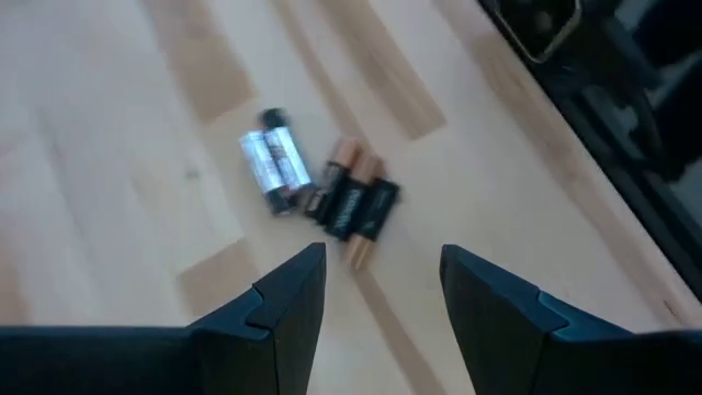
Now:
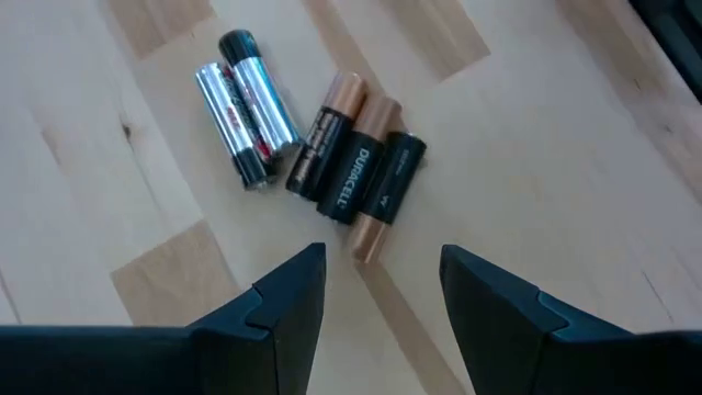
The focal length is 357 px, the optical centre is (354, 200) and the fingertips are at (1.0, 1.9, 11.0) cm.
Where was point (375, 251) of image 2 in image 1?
[364, 261]
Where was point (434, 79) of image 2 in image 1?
[408, 141]
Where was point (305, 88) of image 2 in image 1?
[318, 147]
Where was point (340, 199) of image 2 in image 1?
[339, 223]
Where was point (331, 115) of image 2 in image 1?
[334, 166]
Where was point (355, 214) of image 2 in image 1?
[350, 234]
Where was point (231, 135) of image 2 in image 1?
[264, 179]
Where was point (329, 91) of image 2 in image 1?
[333, 150]
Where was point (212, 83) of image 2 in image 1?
[252, 145]
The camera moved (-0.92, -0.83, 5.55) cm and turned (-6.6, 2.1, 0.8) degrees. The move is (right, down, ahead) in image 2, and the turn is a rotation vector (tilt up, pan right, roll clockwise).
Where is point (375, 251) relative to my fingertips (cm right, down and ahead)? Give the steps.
Match in image 1: (364, 261)
Lens distortion: small
With the camera's turn undone = (364, 261) rotated by (6.6, -2.1, -0.8) degrees = (351, 219)
Disparity in y = 219 - 251 = -32 px
Pixels from centre = 219 - 200 = 19 px
Depth = (focal length * move down - pixels from centre * move ahead) / disparity = (357 * (-0.83) - 19 * 5.55) / (-32) = (-296.31 - 105.45) / (-32) = -401.76 / (-32) = 12.6 cm
Right of the camera = (x - centre x) * depth / focal length = (375 - 354) * 12.6 / 357 = 0.7 cm
Down from the camera = (y - centre y) * depth / focal length = (251 - 200) * 12.6 / 357 = 1.8 cm
Offset = (right, down, depth) - fingertips = (0.7, 1.8, 12.6) - (1.0, 1.9, 11.0) = (-0.3, -0.1, 1.6) cm
Between the fingers? maybe
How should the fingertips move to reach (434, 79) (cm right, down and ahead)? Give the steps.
Match in image 1: (408, 141)
Lens distortion: small
With the camera's turn undone = (408, 141) rotated by (6.6, -2.1, -0.8) degrees = (395, 97)
Disparity in x = 395 - 434 = -39 px
Pixels from centre = 395 - 354 = 41 px
Depth = (focal length * move right - pixels from centre * move ahead) / disparity = (357 * (-0.92) - 41 * 5.55) / (-39) = (-328.44 - 227.55) / (-39) = -555.99 / (-39) = 14.3 cm
Right of the camera = (x - centre x) * depth / focal length = (434 - 354) * 14.3 / 357 = 3.2 cm
Down from the camera = (y - centre y) * depth / focal length = (79 - 200) * 14.3 / 357 = -4.8 cm
Offset = (right, down, depth) - fingertips = (3.2, -4.8, 14.3) - (1.0, 1.9, 11.0) = (2.2, -6.7, 3.3) cm
Between the fingers? no
